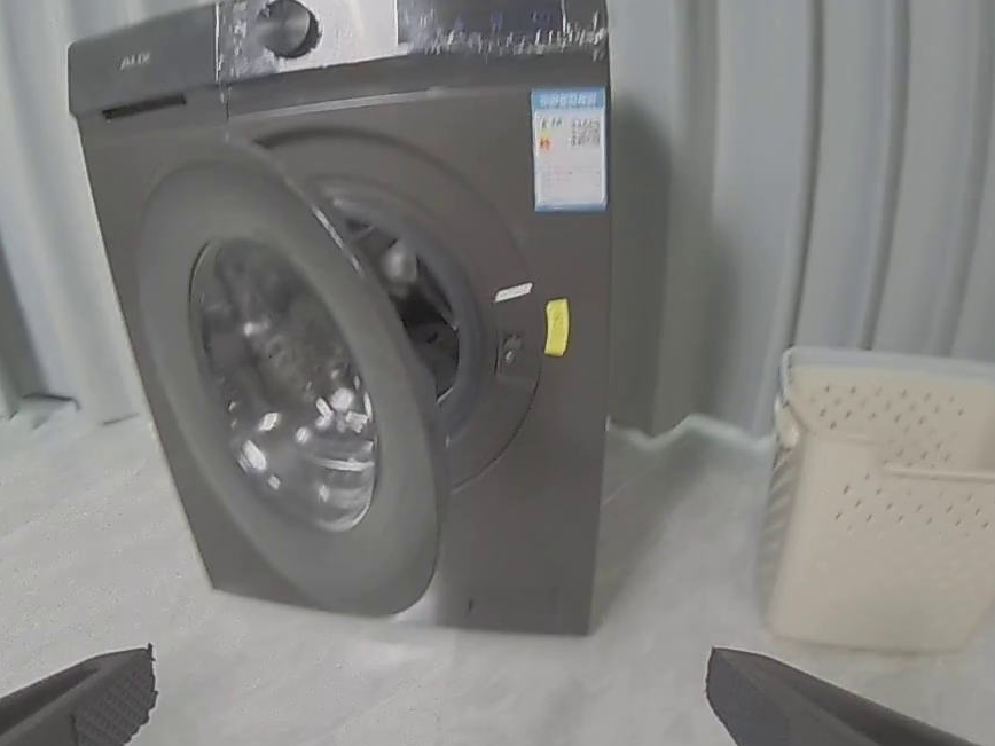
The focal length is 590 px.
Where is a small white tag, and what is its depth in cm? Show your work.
Position in the image: (565, 116)
Edges: (568, 90), (571, 210)
Apparent size = sqrt((571 - 568)**2 + (210 - 90)**2) = 120 px
Physical size ~ 11.3 cm
Depth = focal length * physical size / apparent size = 590 * 11.3 / 120 = 55.6 cm
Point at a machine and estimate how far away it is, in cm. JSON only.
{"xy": [351, 183], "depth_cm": 59.7}
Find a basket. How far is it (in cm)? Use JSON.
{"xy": [939, 495], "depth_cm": 55.9}
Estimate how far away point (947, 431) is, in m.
0.726
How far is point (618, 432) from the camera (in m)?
1.294
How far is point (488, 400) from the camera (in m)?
0.659
